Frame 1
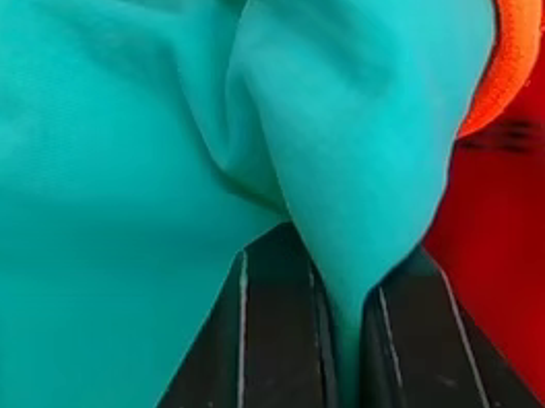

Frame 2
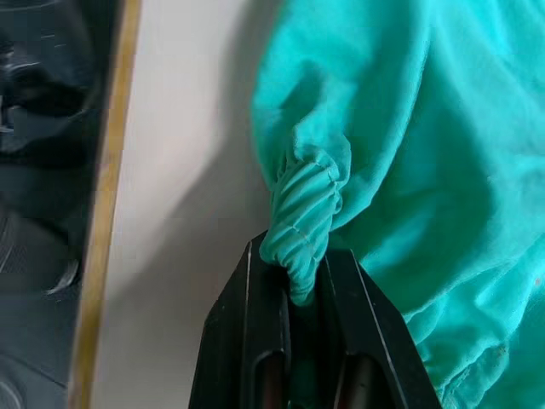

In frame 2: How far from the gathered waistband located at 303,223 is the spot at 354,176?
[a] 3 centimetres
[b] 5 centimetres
[a] 3 centimetres
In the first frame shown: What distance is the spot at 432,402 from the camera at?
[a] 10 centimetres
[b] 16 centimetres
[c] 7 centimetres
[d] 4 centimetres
[c] 7 centimetres
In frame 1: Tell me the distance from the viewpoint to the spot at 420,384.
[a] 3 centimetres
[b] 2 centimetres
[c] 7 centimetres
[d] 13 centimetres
[c] 7 centimetres
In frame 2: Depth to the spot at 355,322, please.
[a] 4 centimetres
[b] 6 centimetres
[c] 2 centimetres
[b] 6 centimetres
